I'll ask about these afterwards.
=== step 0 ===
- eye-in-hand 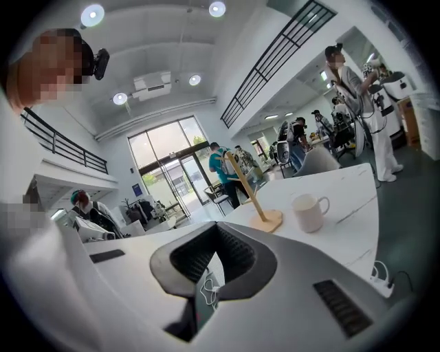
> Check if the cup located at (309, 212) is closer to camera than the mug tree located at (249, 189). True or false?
True
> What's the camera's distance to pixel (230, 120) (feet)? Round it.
About 16 ft.
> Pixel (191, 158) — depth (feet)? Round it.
Maybe 15 ft.
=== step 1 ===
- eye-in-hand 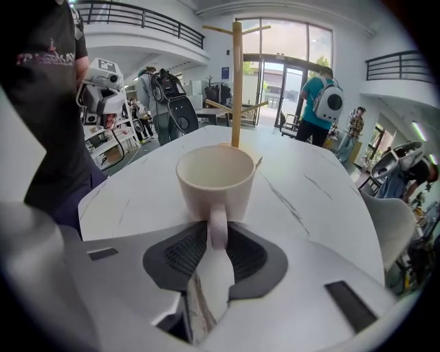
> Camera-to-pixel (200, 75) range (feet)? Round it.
I'd say 10 ft.
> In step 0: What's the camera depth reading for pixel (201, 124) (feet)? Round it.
16 ft.
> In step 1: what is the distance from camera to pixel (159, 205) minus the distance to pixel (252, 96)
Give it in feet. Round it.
I'd say -10 ft.
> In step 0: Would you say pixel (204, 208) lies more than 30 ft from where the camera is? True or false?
False
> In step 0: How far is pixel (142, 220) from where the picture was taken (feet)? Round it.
I'd say 10 ft.
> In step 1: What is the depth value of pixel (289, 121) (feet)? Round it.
10 ft from the camera.
